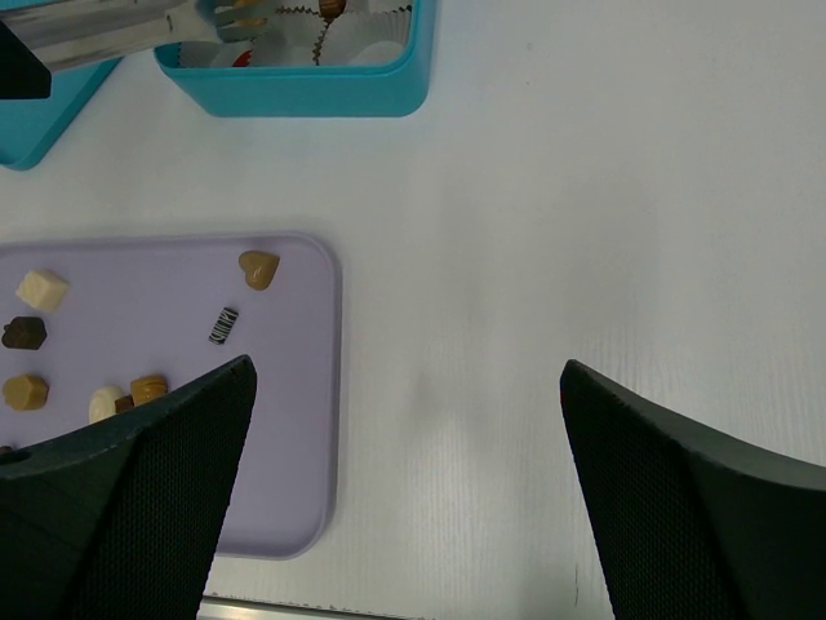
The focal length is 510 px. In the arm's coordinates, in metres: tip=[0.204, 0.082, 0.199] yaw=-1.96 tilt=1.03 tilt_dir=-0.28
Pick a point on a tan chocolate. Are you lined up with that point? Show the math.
Tan chocolate: at (27, 390)
Where the gripper would land if lowered straight down: (463, 379)
Offset right in the image ~ -0.317 m
Offset up in the image ~ -0.011 m
Image right, in the arm's axes = (cos(yaw), sin(yaw)) = (cos(-1.96), sin(-1.96)) = (-0.379, -0.925)
Image up, in the arm's axes = (-sin(yaw), cos(yaw)) = (0.925, -0.379)
Move = offset right * image right + offset up * image up = -0.317 * (-0.379, -0.925) + (-0.011) * (0.925, -0.379) = (0.110, 0.297) m
Goal = tip + move = (0.204, 0.082) + (0.110, 0.297) = (0.314, 0.379) m
Distance to move = sqrt(0.110**2 + 0.297**2) = 0.317 m
Lined up (within 0.02 m)? 0.317 >= 0.02, so no
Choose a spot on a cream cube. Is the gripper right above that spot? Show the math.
Cream cube: at (41, 289)
Where the gripper would land if lowered straight down: (463, 379)
Offset right in the image ~ -0.315 m
Offset up in the image ~ 0.064 m
Image right, in the arm's axes = (cos(yaw), sin(yaw)) = (cos(-1.96), sin(-1.96)) = (-0.379, -0.925)
Image up, in the arm's axes = (-sin(yaw), cos(yaw)) = (0.925, -0.379)
Move = offset right * image right + offset up * image up = -0.315 * (-0.379, -0.925) + 0.064 * (0.925, -0.379) = (0.179, 0.267) m
Goal = tip + move = (0.204, 0.082) + (0.179, 0.267) = (0.383, 0.349) m
Distance to move = sqrt(0.179**2 + 0.267**2) = 0.321 m
Lined up (within 0.02 m)? 0.321 >= 0.02, so no
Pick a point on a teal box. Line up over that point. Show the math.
Teal box: at (391, 89)
Where the gripper would land if lowered straight down: (463, 379)
Offset right in the image ~ -0.042 m
Offset up in the image ~ 0.188 m
Image right, in the arm's axes = (cos(yaw), sin(yaw)) = (cos(-1.96), sin(-1.96)) = (-0.379, -0.925)
Image up, in the arm's axes = (-sin(yaw), cos(yaw)) = (0.925, -0.379)
Move = offset right * image right + offset up * image up = -0.042 * (-0.379, -0.925) + 0.188 * (0.925, -0.379) = (0.190, -0.032) m
Goal = tip + move = (0.204, 0.082) + (0.190, -0.032) = (0.394, 0.050) m
Distance to move = sqrt(0.190**2 + (-0.032)**2) = 0.193 m
Already lined up (within 0.02 m)? 0.193 >= 0.02, so no
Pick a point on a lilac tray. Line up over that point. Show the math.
Lilac tray: at (145, 300)
Where the gripper would land if lowered straight down: (463, 379)
Offset right in the image ~ -0.238 m
Offset up in the image ~ 0.057 m
Image right, in the arm's axes = (cos(yaw), sin(yaw)) = (cos(-1.96), sin(-1.96)) = (-0.379, -0.925)
Image up, in the arm's axes = (-sin(yaw), cos(yaw)) = (0.925, -0.379)
Move = offset right * image right + offset up * image up = -0.238 * (-0.379, -0.925) + 0.057 * (0.925, -0.379) = (0.143, 0.199) m
Goal = tip + move = (0.204, 0.082) + (0.143, 0.199) = (0.347, 0.281) m
Distance to move = sqrt(0.143**2 + 0.199**2) = 0.245 m
Already lined up (within 0.02 m)? 0.245 >= 0.02, so no
